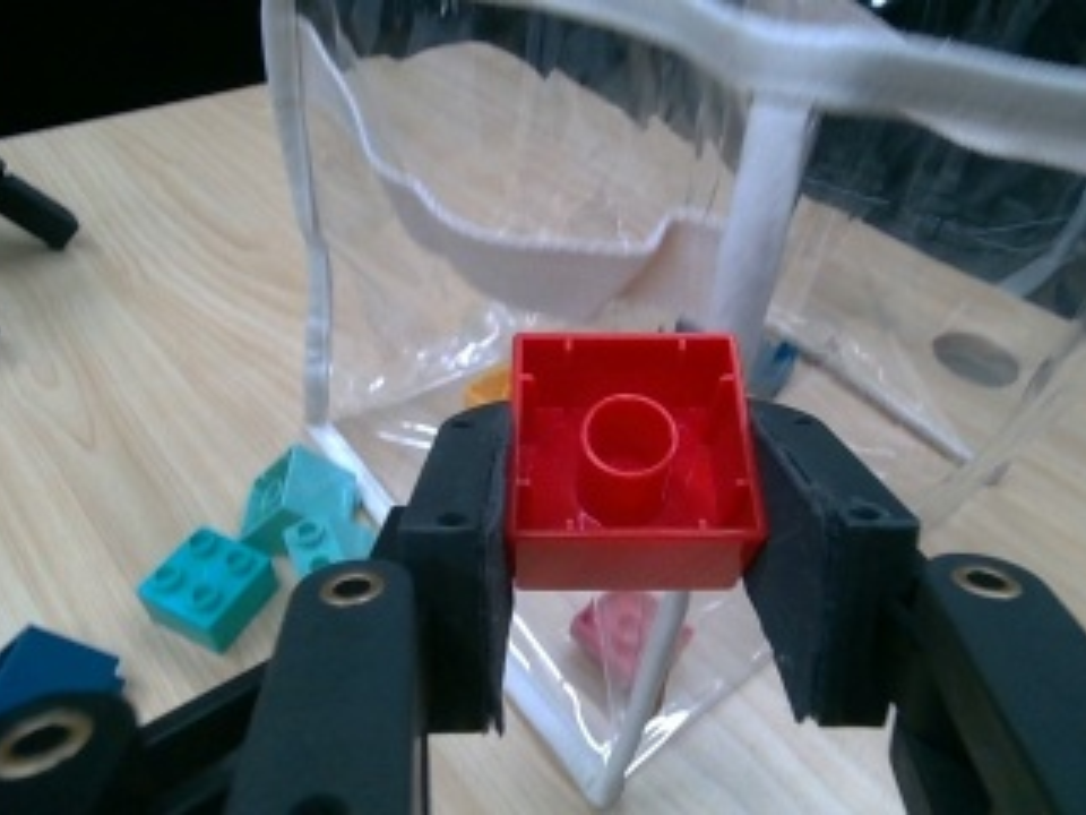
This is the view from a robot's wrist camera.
**Not the length, the width: how wide is one of the teal bricks (centimetres)? Number only.**
3.6

